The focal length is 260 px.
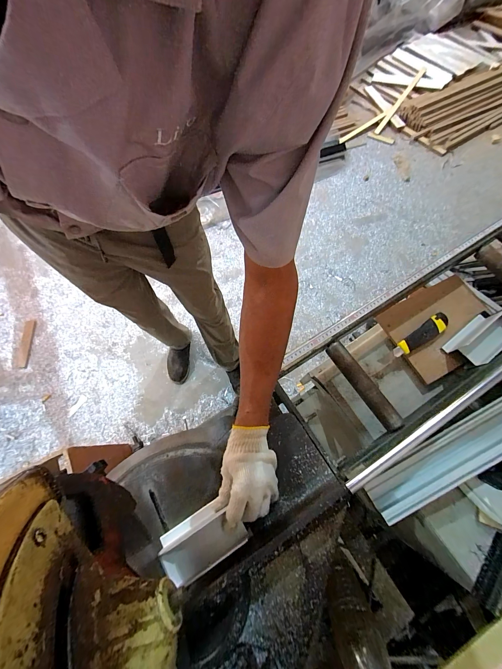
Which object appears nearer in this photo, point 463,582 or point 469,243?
point 463,582

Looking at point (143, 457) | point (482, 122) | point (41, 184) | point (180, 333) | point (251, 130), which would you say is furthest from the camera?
point (482, 122)

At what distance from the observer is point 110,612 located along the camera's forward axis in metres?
0.207

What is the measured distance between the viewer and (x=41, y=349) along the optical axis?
1312mm

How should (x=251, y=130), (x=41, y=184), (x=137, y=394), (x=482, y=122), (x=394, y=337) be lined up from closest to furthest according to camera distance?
(x=251, y=130)
(x=41, y=184)
(x=394, y=337)
(x=137, y=394)
(x=482, y=122)

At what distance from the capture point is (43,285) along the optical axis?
57.16 inches

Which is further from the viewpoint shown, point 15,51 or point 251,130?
point 251,130

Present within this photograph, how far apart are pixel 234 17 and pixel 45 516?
1.198 ft

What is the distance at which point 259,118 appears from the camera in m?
0.189

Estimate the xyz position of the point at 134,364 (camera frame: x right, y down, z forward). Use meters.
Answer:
(-0.557, 0.145, 1.269)

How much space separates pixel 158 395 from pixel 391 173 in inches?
78.26

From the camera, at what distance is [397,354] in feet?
1.973

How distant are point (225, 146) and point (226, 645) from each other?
0.589m

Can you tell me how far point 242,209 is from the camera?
27.0 centimetres

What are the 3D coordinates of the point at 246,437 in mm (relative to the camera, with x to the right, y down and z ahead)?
(-7, 167, 428)

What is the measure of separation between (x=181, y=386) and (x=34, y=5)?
1.195 metres

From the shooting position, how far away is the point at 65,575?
0.195 metres

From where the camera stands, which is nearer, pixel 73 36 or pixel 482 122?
pixel 73 36

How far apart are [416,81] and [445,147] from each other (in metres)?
0.627

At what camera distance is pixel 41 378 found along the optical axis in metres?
1.254

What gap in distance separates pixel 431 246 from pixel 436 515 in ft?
4.847

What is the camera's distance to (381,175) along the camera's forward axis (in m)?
1.754

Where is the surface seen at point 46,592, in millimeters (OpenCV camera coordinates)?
(-137, 173, 177)
